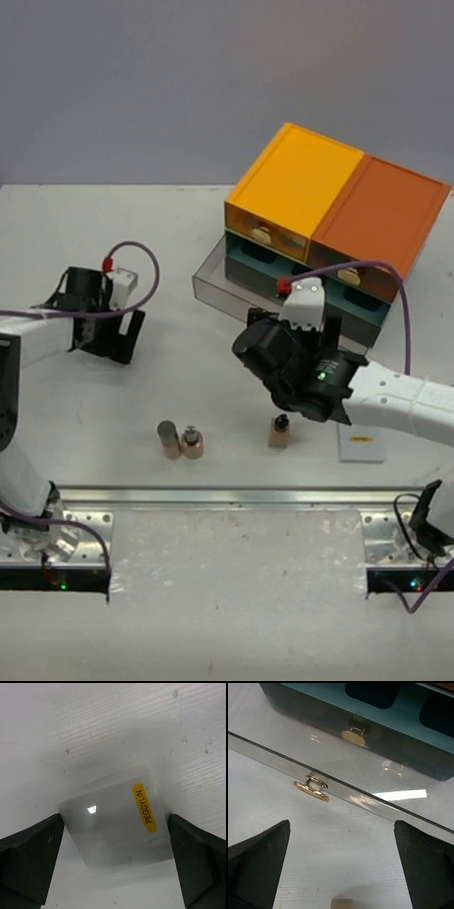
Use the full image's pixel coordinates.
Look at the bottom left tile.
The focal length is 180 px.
So how far away from us is the flat white square seen at <112, 826> in this picture?
A) 0.22 metres B) 0.09 metres C) 0.14 metres D) 0.06 metres
C
So how far away from us is the point at <142, 760> in this picture?
A) 0.09 metres B) 0.14 metres
B
So how far away from us is the point at <168, 885> in this picture?
A) 0.05 metres B) 0.17 metres C) 0.09 metres
B
So how far away from us is the point at <204, 792> in this picture?
A) 0.52 metres B) 0.14 metres C) 0.07 metres D) 0.27 metres
B
So how far away from us is the point at <172, 867> in this picture?
A) 0.32 metres B) 0.16 metres
B
